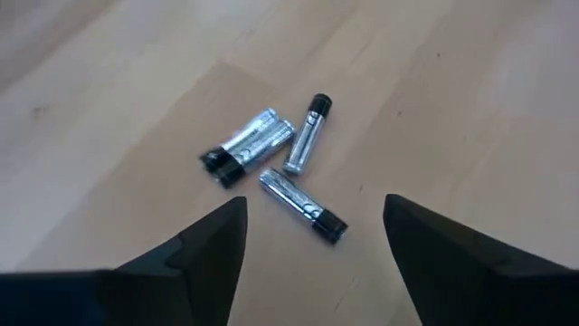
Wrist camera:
1. Please give distance of point (409, 287) from point (192, 134). (in millimetres) Reply in plain English.
About 118 mm.
2. depth of point (66, 212)
(in millimetres) Reply in plain English.
Approximately 135 mm.
3. Point (347, 143) and point (77, 69): which is further from the camera? Reply in plain English.
Point (77, 69) is the more distant one.
4. Point (488, 199) — depth? (in millimetres) Reply in plain English.
The camera is 129 mm from point (488, 199).
5. what is distance of point (409, 287) to the camera
(in millimetres) Reply in plain English.
About 89 mm from the camera.
6. How far is point (574, 242) from where the picture was taken? (in millimetres) Reply in plain English.
It's about 120 mm away.
